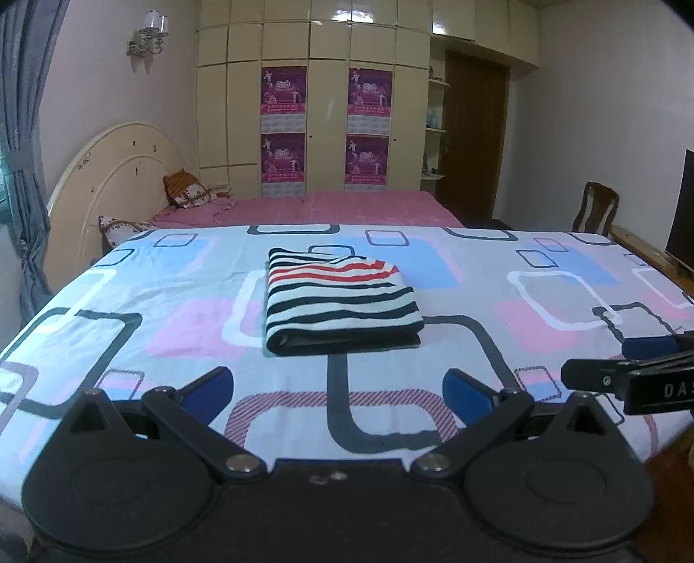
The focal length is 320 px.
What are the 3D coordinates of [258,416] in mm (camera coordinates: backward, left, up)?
(-290, 80, -118)

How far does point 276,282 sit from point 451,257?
446 mm

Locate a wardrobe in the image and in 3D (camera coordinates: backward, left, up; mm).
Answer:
(312,108), at (-2451, 248, 1609)

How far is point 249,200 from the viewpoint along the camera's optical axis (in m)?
2.195

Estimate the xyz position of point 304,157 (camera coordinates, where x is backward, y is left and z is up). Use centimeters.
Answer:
(-266.7, 32.7, 121.5)

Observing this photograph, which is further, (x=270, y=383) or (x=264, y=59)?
(x=264, y=59)

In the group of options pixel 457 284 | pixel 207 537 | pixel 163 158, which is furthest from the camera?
pixel 163 158

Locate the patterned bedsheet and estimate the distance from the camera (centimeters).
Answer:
(182,277), 56.2 centimeters

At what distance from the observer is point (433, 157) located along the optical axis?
3.155 meters

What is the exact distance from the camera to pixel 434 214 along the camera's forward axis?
1.871 m

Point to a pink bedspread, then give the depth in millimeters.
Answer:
(347, 208), 1886 millimeters

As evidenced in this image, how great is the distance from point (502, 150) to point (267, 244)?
3.598m

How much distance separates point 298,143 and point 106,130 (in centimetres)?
178.5

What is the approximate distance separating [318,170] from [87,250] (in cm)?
212.3

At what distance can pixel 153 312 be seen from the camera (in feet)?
1.430

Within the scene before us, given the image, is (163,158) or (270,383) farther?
(163,158)

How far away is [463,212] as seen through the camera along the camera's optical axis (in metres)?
3.544

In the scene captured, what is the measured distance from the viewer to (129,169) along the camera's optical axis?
4.376ft

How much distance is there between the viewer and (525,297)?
57.7 centimetres

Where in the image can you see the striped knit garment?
(338, 299)

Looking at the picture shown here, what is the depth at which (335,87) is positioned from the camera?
237.2cm
